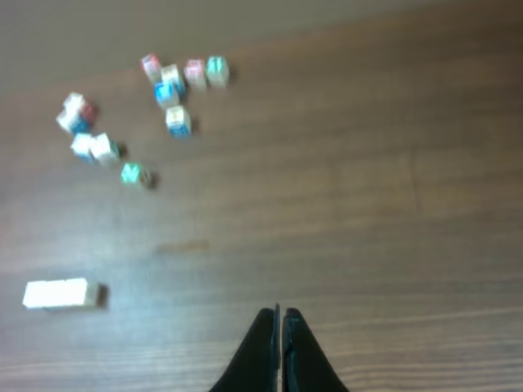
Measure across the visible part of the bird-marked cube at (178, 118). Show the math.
Physical size ~ 5.1 cm
Edges: (178, 106), (178, 137)
Size in pixels = 137 - 106 = 31 px
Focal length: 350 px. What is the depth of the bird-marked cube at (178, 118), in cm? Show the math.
Distance = focal length * physical size / size in pixels = 350 * 5.1 / 31 = 57.6 cm
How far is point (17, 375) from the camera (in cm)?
46.4
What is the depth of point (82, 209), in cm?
56.3
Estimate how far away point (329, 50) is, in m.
0.615
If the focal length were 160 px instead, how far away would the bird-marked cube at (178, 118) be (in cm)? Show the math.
Distance = focal length * physical size / size in pixels = 160 * 5.1 / 31 = 26.3 cm
